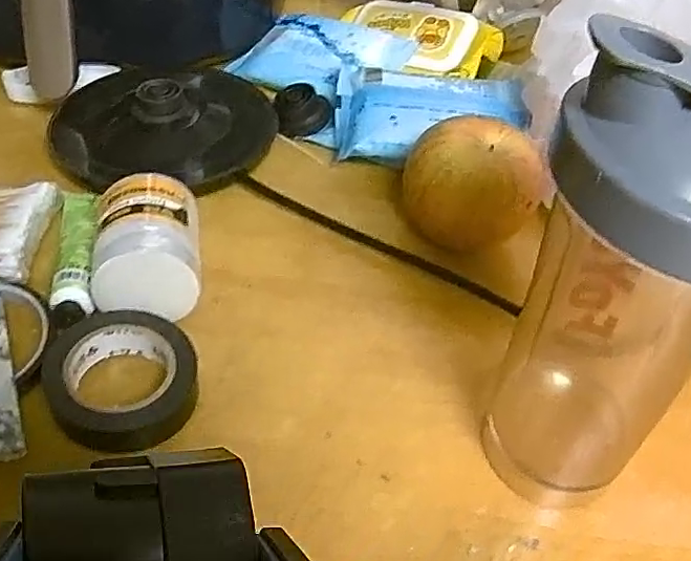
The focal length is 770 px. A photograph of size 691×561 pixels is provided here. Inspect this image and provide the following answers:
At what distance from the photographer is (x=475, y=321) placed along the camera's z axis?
1.326 ft

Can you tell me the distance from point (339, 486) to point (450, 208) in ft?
0.521

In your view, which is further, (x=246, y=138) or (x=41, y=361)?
(x=246, y=138)

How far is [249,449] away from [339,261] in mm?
129

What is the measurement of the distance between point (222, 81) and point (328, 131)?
0.275 feet

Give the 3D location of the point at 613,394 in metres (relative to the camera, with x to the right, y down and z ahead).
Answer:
(0.100, 0.039, 0.279)

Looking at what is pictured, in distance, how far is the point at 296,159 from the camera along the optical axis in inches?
19.31

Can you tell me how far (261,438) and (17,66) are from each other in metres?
0.391

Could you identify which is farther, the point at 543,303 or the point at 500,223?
the point at 500,223

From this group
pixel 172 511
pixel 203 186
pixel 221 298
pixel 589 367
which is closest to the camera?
pixel 172 511

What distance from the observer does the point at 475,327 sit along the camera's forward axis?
0.401 metres

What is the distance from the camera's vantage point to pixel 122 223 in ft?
1.183

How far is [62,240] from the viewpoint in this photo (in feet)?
1.297

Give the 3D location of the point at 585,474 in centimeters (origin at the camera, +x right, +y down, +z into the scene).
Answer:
(10.3, 7.7, 31.5)

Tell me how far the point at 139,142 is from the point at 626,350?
31.9cm

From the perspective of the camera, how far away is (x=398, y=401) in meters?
0.363

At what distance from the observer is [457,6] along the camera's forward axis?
55.2cm

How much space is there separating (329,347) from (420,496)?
0.090 meters

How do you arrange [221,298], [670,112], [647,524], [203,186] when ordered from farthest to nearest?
[203,186]
[221,298]
[647,524]
[670,112]

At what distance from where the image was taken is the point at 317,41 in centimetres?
54.0

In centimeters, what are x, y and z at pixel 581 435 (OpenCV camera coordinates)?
(9.4, 5.7, 29.8)

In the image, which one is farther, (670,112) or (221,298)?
(221,298)

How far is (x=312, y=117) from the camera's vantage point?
0.498 meters
